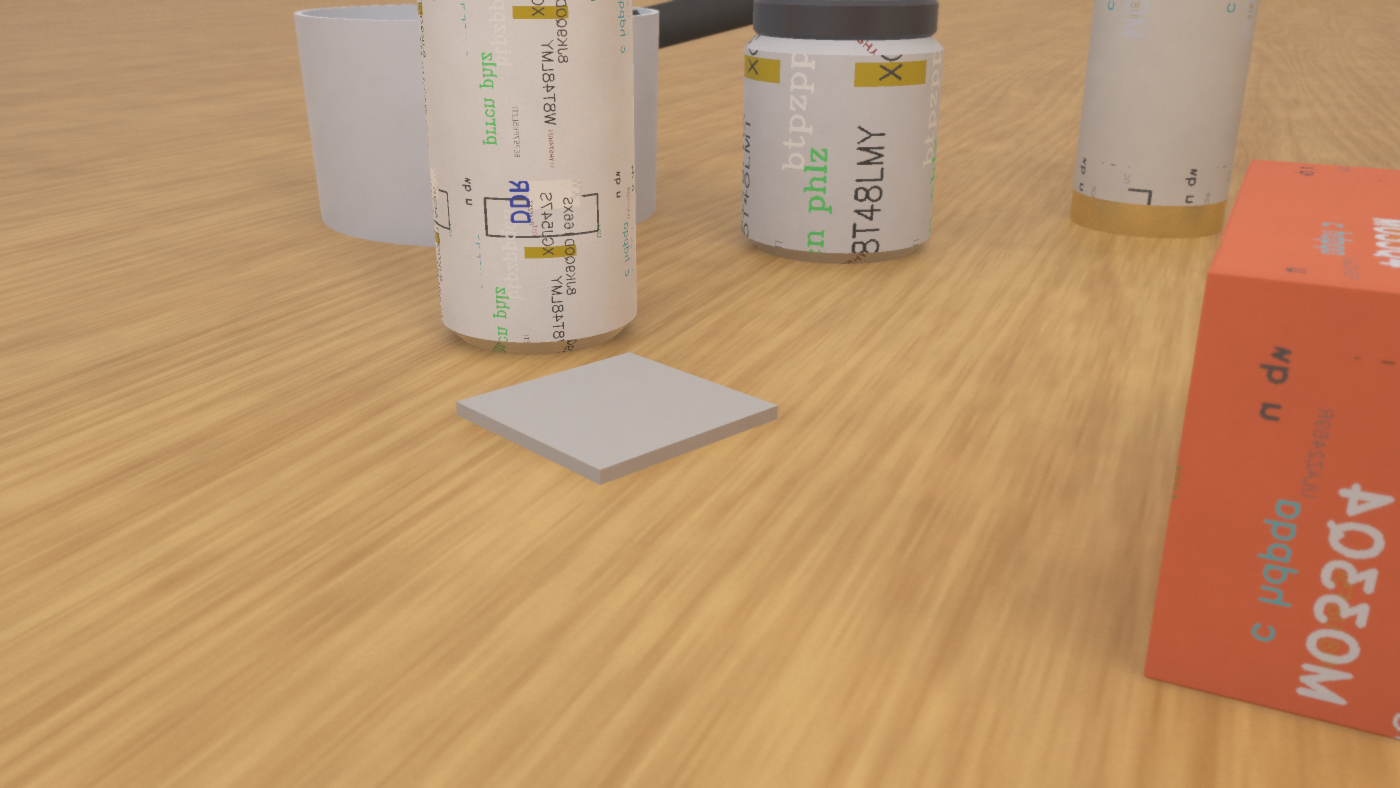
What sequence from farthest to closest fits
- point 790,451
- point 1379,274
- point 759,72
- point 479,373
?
point 759,72
point 479,373
point 790,451
point 1379,274

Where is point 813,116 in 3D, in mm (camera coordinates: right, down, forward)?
(45, -110, 471)

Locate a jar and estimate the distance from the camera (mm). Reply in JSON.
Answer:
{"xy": [841, 128], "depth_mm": 470}

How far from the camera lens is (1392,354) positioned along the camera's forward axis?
0.587 ft

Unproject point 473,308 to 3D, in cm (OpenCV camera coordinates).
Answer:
(-7.2, -2.7, 37.7)

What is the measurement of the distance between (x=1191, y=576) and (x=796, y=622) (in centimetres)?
7.3

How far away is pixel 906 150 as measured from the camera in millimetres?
480

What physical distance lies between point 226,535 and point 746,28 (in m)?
1.830

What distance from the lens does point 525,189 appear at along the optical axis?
358 mm

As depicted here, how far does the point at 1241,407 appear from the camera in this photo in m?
0.191

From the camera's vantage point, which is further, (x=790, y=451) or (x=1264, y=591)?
(x=790, y=451)

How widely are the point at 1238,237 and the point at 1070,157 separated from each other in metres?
0.578

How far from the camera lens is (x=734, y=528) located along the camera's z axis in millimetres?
269

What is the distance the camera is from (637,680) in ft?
0.698

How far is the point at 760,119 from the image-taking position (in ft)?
1.601

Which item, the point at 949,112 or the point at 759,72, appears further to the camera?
the point at 949,112

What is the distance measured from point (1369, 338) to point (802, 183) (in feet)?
1.043

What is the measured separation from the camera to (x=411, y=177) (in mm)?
511
